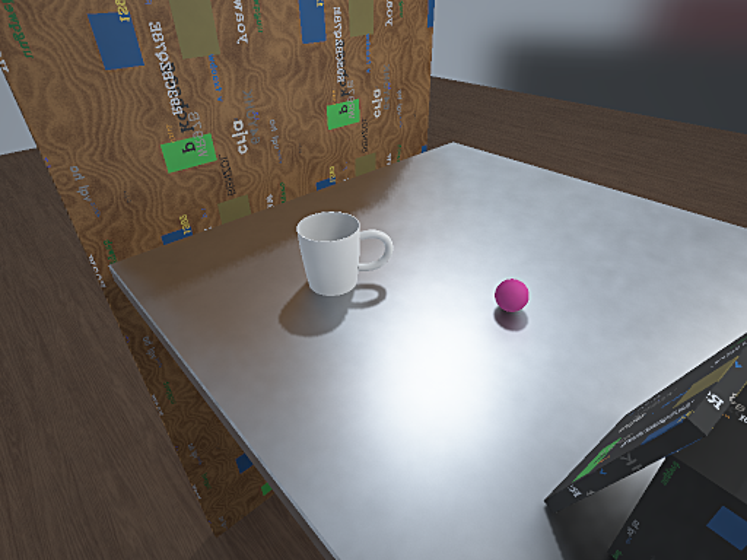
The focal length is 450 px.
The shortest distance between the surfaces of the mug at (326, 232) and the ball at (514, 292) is 12.9 centimeters.
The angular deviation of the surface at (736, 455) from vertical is 90°.
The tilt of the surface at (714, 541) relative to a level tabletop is 90°.
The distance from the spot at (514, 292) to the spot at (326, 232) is 23.8 centimeters.
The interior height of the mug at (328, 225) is 7.5 centimeters.
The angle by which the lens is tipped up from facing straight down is 55°.
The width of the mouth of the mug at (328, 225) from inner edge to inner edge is 7.1 centimeters.
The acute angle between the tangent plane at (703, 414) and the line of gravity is 73°.
